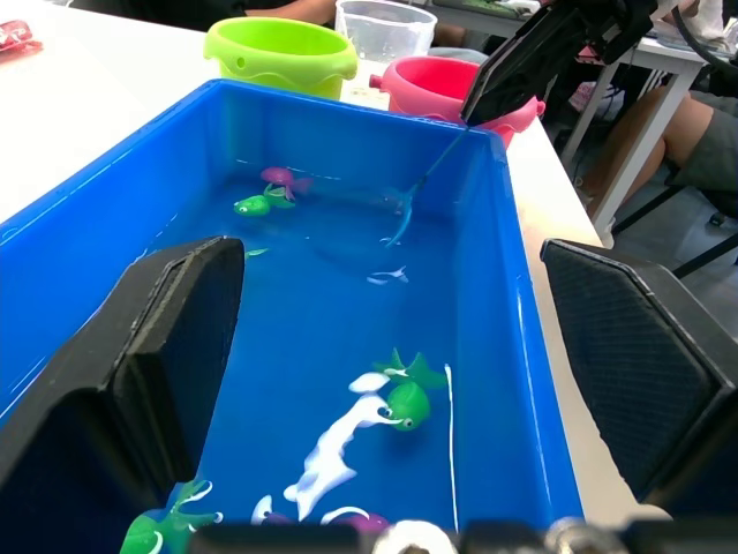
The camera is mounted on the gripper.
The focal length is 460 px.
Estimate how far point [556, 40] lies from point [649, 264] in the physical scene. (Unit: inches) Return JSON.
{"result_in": 8.2}
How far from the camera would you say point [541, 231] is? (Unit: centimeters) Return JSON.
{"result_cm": 36.5}
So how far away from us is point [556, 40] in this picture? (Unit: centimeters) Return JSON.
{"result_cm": 23.4}
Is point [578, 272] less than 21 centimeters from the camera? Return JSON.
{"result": true}
